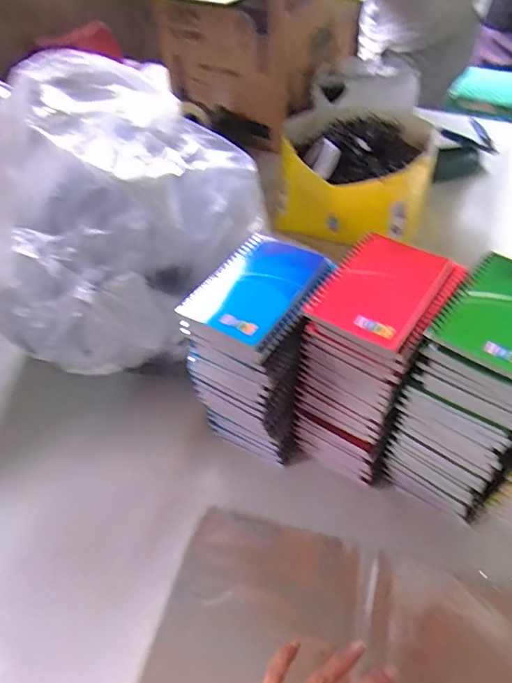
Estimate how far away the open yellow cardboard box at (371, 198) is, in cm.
80.8
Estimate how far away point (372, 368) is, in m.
0.46
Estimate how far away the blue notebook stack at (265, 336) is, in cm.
51.9
